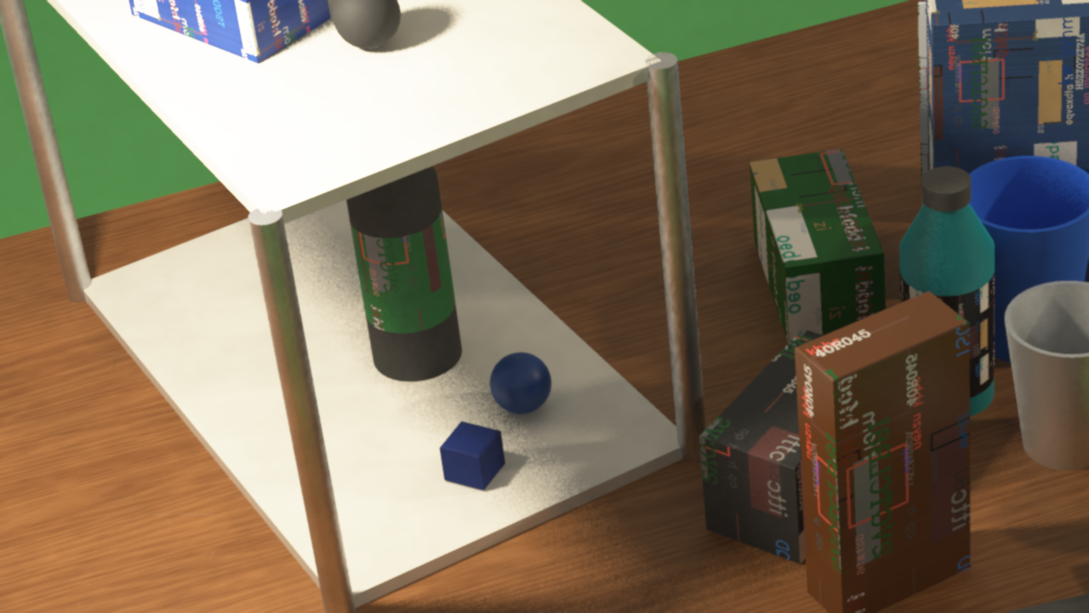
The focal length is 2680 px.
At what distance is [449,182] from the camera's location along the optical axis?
197.3cm

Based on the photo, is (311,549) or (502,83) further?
(311,549)

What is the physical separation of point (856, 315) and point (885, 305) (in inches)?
0.79

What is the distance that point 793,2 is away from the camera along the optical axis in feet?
11.700

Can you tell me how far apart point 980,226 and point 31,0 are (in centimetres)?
239.1

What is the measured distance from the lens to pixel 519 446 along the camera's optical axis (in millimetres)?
1698

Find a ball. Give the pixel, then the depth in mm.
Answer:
[520,383], 1698 mm

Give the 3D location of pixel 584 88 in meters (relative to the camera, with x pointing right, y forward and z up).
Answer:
(0.022, 1.506, 0.123)

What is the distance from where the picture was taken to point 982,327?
165.8cm

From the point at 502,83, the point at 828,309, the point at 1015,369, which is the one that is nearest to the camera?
the point at 502,83

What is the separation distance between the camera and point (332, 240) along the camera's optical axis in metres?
1.909

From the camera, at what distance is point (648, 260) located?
73.54 inches

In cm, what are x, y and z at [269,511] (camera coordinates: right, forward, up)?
(-17.2, 166.9, -12.8)

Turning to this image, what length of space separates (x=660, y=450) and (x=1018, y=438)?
22.4cm

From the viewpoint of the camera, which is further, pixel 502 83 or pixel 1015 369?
pixel 1015 369

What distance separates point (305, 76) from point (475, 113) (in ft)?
0.376

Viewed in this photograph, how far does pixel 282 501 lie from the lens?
1676mm

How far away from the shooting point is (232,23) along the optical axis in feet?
5.113

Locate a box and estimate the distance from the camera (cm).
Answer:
(816, 242), 174.8 cm
